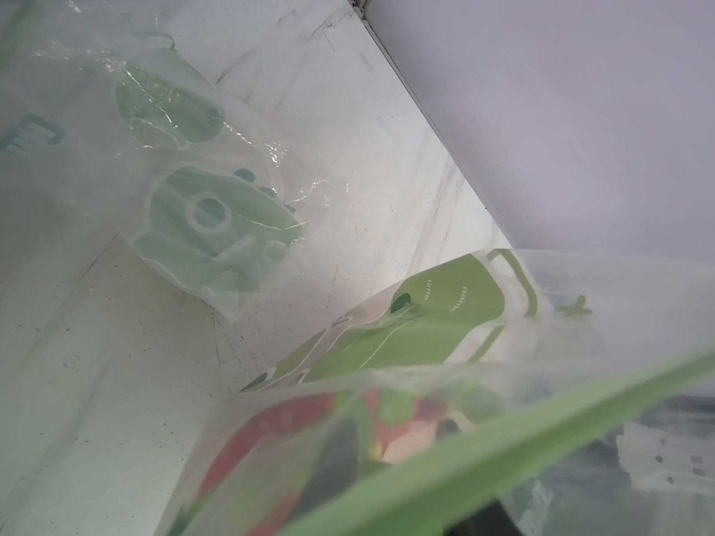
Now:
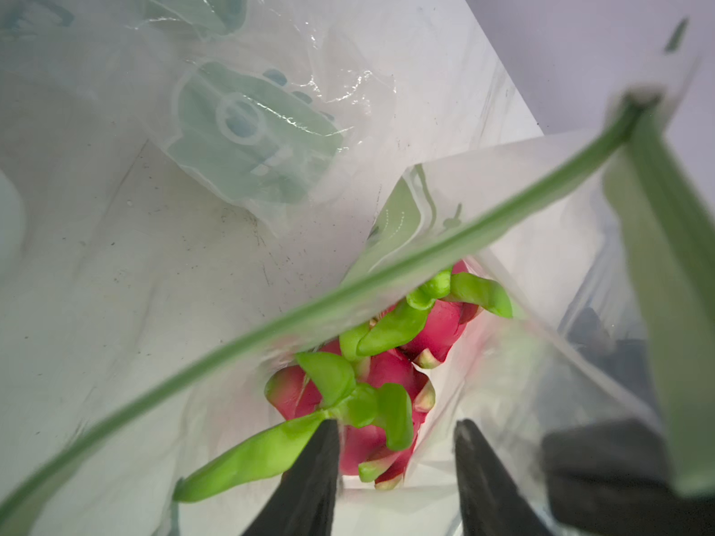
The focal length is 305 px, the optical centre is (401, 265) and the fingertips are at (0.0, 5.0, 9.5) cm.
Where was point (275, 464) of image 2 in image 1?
out of view
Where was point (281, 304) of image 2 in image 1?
[231, 384]
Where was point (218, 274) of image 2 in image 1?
[169, 356]
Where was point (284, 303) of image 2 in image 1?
[234, 383]
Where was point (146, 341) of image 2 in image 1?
[86, 426]
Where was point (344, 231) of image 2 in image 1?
[299, 309]
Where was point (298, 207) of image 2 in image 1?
[255, 290]
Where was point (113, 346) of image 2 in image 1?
[50, 434]
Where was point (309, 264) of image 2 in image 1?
[262, 343]
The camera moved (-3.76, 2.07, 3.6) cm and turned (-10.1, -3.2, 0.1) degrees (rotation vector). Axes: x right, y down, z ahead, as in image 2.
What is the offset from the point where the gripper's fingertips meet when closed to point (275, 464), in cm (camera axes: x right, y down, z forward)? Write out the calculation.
In image 1: out of view, so can't triangulate
Estimated depth ≈ 13.7 cm
Right of the camera ≈ -5.7 cm
Down from the camera ≈ 8.4 cm
From the fingertips = (right, down, depth) - fingertips = (-5.7, 8.4, 13.7) - (0.0, 5.0, 9.5) = (-5.7, 3.4, 4.2) cm
Between the fingers? no
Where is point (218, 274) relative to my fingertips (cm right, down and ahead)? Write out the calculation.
In image 1: (169, 356)
Lens distortion: small, but non-square pixels can throw off triangulation
Estimated depth ≈ 27.1 cm
Right of the camera = (x - centre x) × depth / focal length = (218 - 401) × 27.1 / 305 = -16.3 cm
Down from the camera = (y - centre y) × depth / focal length = (274 - 265) × 27.1 / 305 = 0.8 cm
From the fingertips = (right, down, depth) - fingertips = (-16.3, 0.8, 27.1) - (0.0, 5.0, 9.5) = (-16.3, -4.2, 17.6) cm
Between the fingers? no
